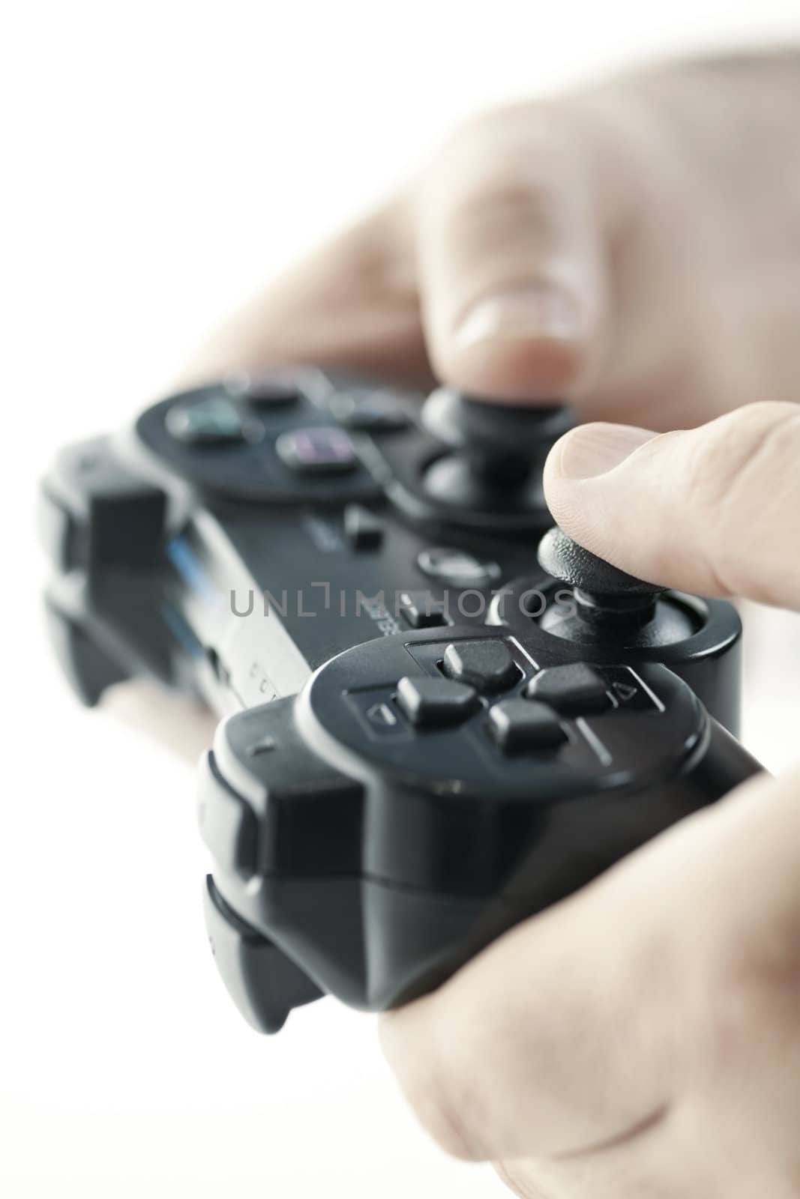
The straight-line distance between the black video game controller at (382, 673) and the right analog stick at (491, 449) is 0.094 meters.
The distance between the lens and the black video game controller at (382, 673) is 0.306 meters.
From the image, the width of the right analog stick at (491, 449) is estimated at 0.020 meters.
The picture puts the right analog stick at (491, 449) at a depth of 0.390 meters.
